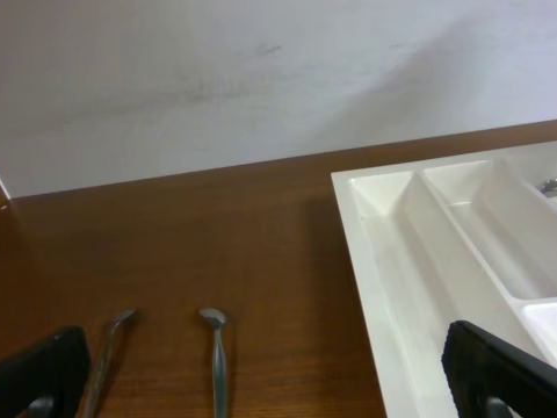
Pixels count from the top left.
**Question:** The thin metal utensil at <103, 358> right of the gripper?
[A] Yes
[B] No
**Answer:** [B]

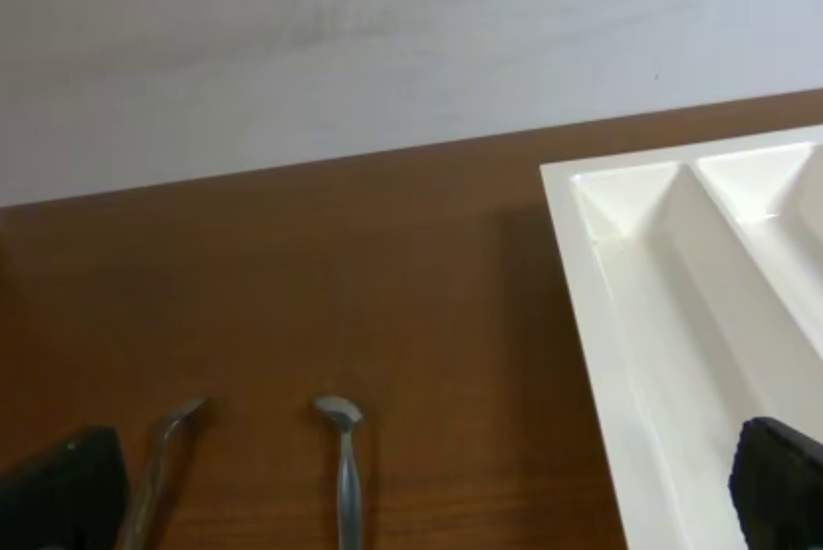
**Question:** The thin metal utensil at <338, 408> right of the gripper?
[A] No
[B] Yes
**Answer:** [A]

